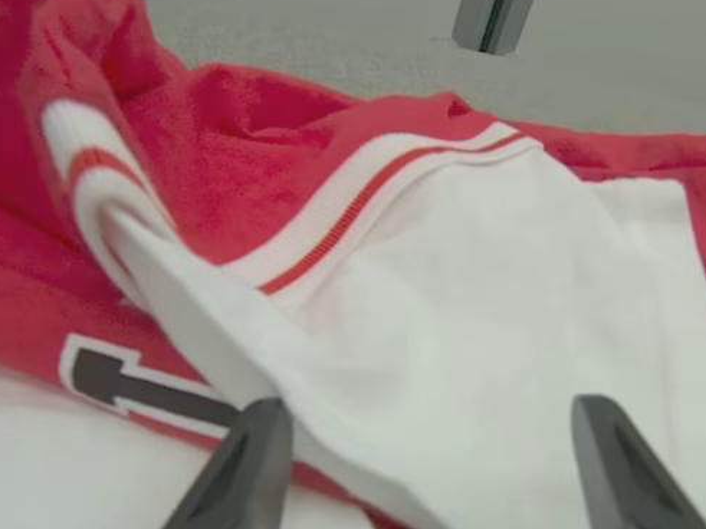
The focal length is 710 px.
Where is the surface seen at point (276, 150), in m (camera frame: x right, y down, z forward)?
(-0.018, -0.027, 0.180)

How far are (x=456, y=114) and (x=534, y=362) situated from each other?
0.094 metres

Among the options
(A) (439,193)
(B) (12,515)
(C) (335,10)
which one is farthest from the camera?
(C) (335,10)

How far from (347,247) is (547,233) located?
4.5cm

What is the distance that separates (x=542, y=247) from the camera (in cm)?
15.5

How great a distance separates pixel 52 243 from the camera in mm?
140

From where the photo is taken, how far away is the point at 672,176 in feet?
0.617

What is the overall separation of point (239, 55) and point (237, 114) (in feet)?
0.358

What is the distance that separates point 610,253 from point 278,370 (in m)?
0.085

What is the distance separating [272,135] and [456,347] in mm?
81

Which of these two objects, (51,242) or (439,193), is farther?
(439,193)

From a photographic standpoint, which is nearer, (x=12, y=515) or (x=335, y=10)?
(x=12, y=515)

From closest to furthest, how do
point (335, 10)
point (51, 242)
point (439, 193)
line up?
point (51, 242)
point (439, 193)
point (335, 10)

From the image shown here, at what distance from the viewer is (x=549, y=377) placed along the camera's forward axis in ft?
0.430

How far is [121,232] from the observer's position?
4.52 inches

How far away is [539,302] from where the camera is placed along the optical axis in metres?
0.144

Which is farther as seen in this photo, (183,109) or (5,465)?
(183,109)

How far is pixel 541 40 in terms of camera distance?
682 millimetres

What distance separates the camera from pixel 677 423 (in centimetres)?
12.5

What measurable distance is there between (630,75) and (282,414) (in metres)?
0.694

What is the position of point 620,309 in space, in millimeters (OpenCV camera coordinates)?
(57, 9, 144)

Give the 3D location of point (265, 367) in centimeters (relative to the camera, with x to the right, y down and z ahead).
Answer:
(-1.3, 1.6, 11.1)

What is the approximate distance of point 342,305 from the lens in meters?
0.138
